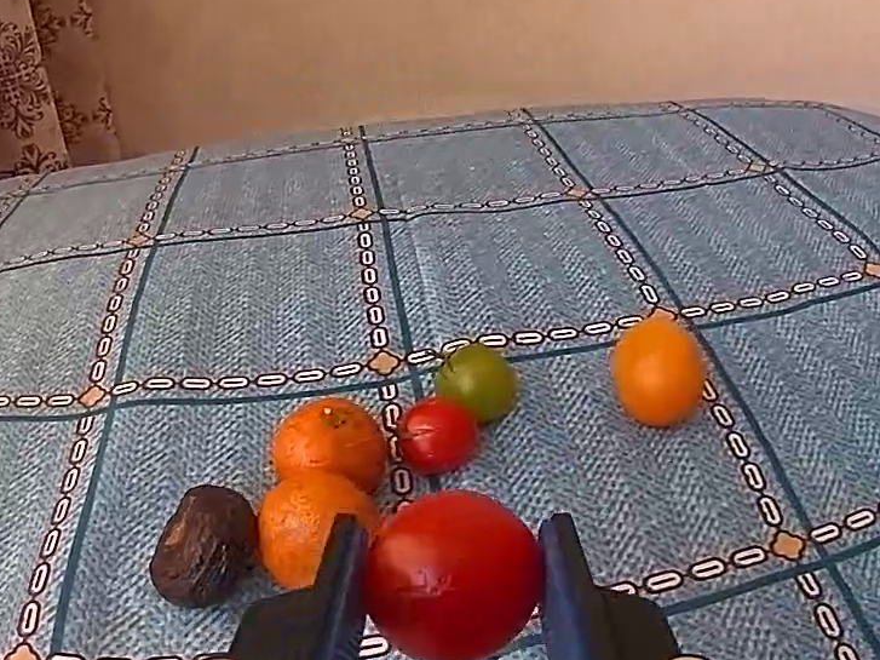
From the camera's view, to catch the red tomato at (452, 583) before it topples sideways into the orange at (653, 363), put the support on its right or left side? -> right
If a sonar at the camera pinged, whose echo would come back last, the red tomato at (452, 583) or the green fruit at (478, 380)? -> the green fruit
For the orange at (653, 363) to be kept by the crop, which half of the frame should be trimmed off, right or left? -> left
